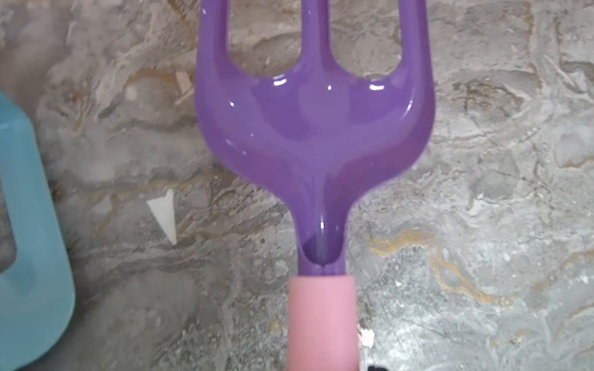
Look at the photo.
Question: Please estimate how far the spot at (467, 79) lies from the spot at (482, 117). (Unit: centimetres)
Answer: 1.9

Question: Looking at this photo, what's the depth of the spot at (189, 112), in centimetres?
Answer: 14.9

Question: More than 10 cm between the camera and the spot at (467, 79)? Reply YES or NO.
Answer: YES

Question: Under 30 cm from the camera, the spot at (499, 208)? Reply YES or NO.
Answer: YES

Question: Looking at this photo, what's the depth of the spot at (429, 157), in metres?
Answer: 0.165

